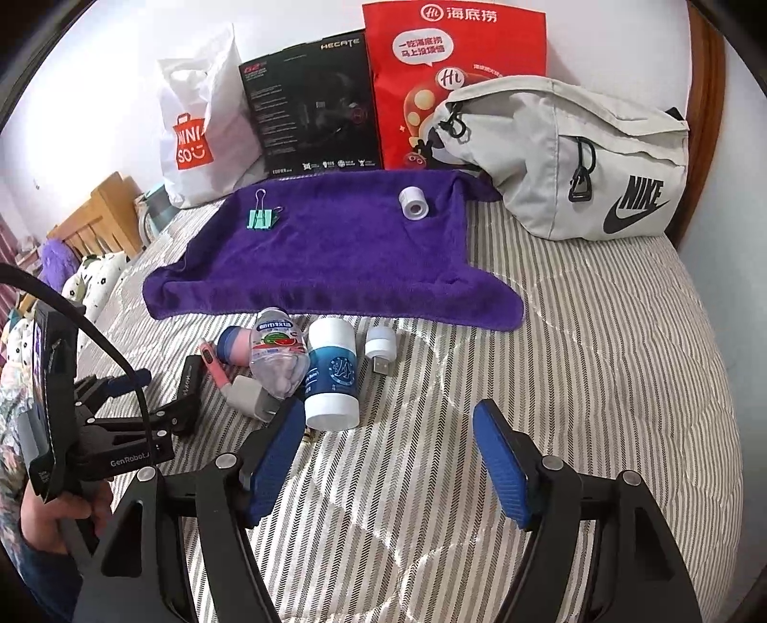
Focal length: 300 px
End to end, the small white bottle at x=331, y=405 spans about 3 inches.
Weighing the purple cloth at x=342, y=249 against the small white bottle at x=331, y=405 for camera distance, the nearer is the small white bottle.
